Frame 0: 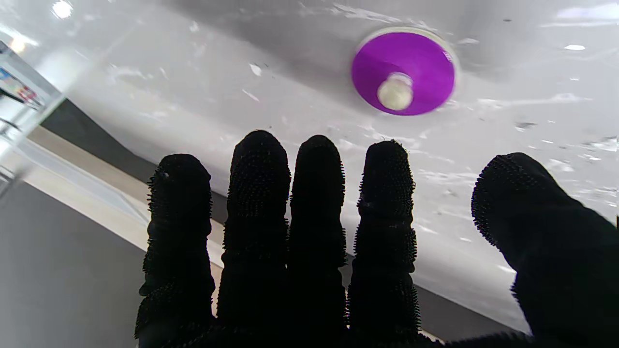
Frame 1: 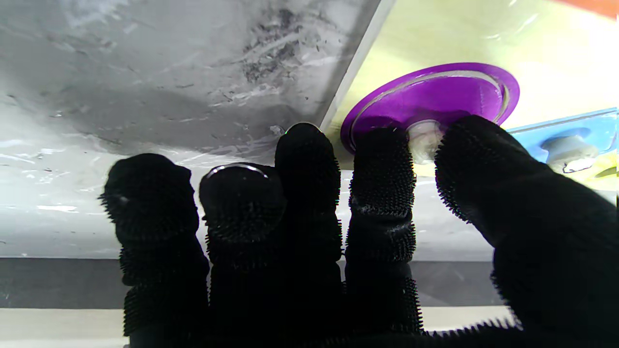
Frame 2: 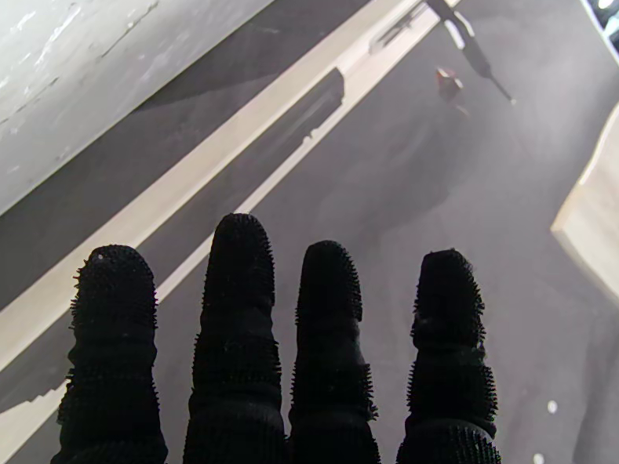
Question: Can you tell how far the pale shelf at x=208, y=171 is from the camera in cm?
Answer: 54.1

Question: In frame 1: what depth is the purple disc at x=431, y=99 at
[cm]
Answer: 7.5

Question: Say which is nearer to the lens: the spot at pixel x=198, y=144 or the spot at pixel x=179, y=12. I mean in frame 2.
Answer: spot at pixel x=179, y=12

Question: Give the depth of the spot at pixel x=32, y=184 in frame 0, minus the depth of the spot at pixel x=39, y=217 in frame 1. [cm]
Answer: 30.3

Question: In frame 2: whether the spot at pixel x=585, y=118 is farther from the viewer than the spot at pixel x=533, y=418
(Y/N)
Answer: Y

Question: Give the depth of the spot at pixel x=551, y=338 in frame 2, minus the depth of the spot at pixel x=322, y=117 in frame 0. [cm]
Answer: 57.6

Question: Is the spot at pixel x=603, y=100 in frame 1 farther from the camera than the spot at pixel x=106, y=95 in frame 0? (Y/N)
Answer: N

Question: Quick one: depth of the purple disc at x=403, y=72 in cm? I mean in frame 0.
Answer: 10.6

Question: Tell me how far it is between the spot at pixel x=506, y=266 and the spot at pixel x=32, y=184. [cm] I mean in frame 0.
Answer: 72.0

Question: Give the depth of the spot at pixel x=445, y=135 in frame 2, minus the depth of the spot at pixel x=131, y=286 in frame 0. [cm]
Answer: 29.6

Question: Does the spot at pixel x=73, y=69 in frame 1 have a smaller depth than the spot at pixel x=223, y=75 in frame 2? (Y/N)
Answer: Y

